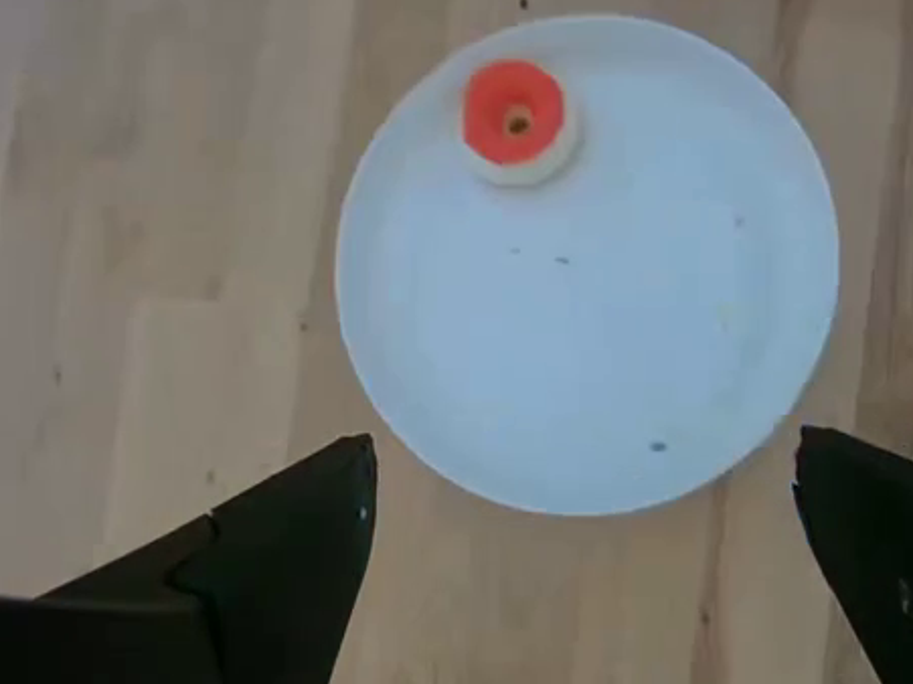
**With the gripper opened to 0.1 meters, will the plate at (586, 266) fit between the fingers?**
no

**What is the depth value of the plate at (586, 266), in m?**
0.280 meters

